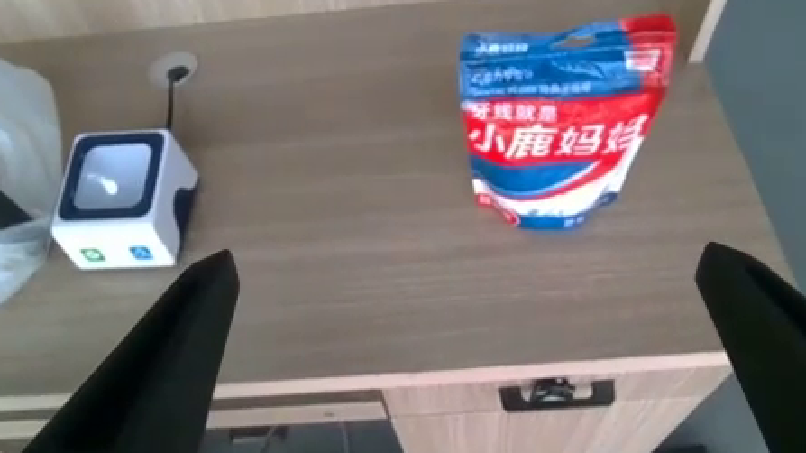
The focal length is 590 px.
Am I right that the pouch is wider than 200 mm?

no

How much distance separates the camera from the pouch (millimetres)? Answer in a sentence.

That's 439 mm.

